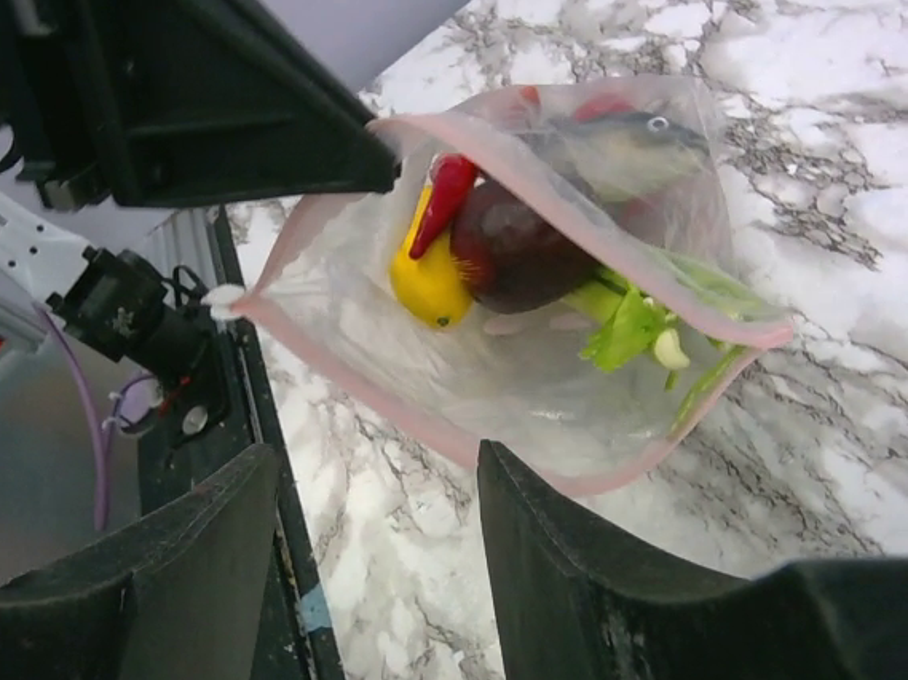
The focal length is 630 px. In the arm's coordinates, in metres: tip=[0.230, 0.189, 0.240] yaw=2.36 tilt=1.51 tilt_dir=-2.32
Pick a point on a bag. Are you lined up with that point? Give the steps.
Bag: pixel (568, 387)
Where the gripper would land if lowered straight down: (615, 641)
Error right in the image ≈ 0.004 m
Error up in the image ≈ 0.144 m
Image right, in the arm's axes = (cos(yaw), sin(yaw)) = (cos(2.36), sin(2.36)) = (-0.710, 0.704)
Image up, in the arm's axes = (-sin(yaw), cos(yaw)) = (-0.704, -0.710)
Move = error right × image right + error up × image up = 0.004 × (-0.710, 0.704) + 0.144 × (-0.704, -0.710) = (-0.104, -0.099) m
Target = tip + move = (0.230, 0.189) + (-0.104, -0.099) = (0.126, 0.090) m
Distance to move = √((-0.104)² + (-0.099)²) = 0.144 m
Lined up (within 0.02 m)? 0.144 ≥ 0.02, so no
